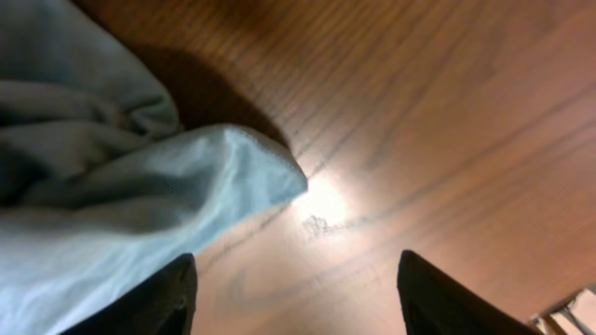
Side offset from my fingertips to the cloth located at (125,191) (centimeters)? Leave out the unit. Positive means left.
+7.8
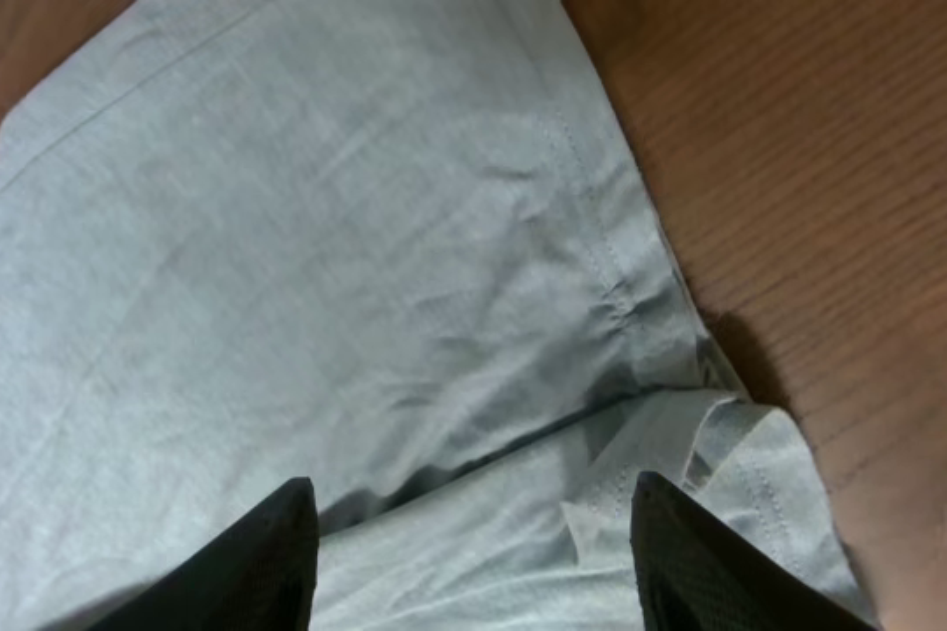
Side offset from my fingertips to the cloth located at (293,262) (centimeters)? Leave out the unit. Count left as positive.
+6.1
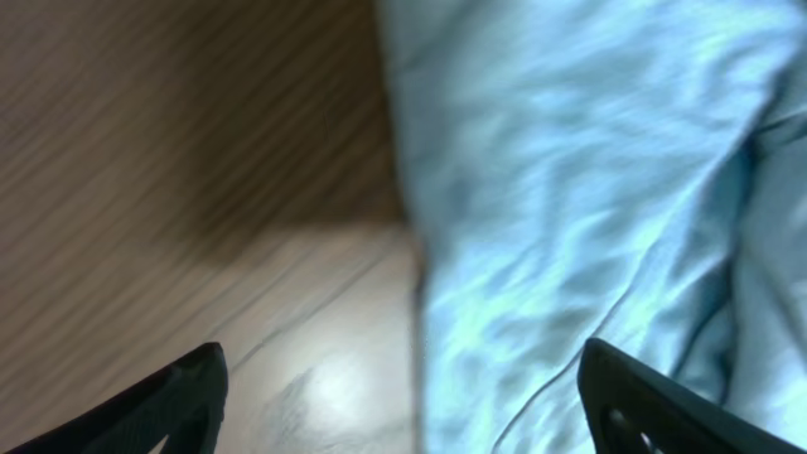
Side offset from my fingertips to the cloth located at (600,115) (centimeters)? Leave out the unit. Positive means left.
-7.0
